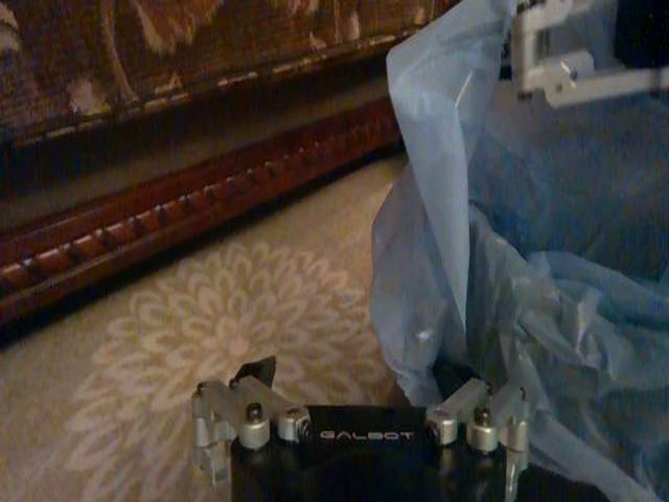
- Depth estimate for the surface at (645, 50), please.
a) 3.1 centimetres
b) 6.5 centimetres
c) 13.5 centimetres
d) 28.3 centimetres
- c) 13.5 centimetres
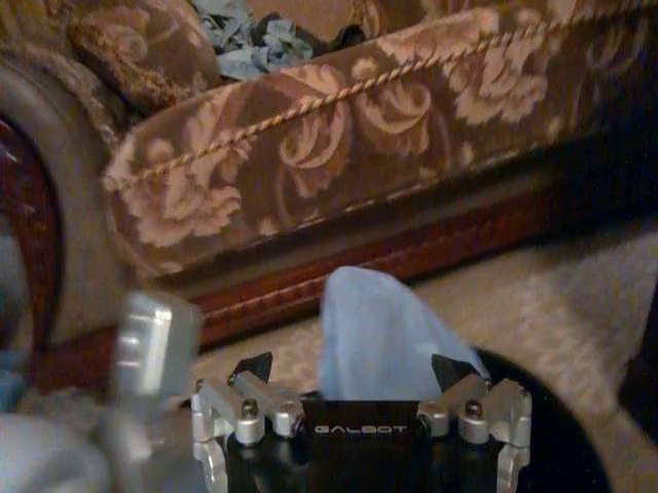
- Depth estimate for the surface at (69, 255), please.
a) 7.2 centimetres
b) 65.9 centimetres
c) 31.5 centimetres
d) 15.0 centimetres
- b) 65.9 centimetres
